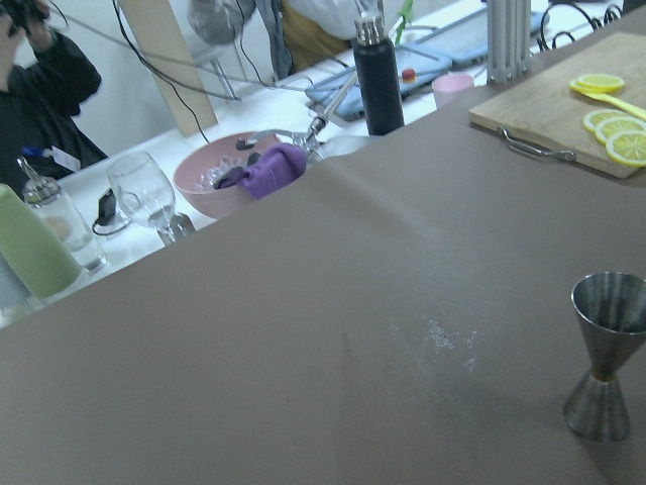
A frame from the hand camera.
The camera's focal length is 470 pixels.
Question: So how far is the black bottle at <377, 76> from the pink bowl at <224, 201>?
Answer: Approximately 33.9 cm.

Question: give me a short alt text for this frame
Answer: Metal jigger and sliced lemon on a brown table, with drink-making items behind.

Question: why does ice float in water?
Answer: Ice is less dense than liquid water because its molecules spread out into an open crystal structure when it freezes.

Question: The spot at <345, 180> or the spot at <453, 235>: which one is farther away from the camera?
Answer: My answer is the spot at <345, 180>.

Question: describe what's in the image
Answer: A tilted view of a brown tabletop with a metal jigger and a board of lemon slices, and behind it a white table with a pink bowl, a dark bottle, glassware and people.

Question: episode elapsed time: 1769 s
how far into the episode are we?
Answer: 1769 s

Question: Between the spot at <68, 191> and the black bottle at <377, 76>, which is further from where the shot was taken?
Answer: It's the spot at <68, 191>.

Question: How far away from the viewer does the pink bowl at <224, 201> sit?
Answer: Its depth is about 73.8 cm.

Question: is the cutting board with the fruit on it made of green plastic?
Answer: No, it looks like light wood.

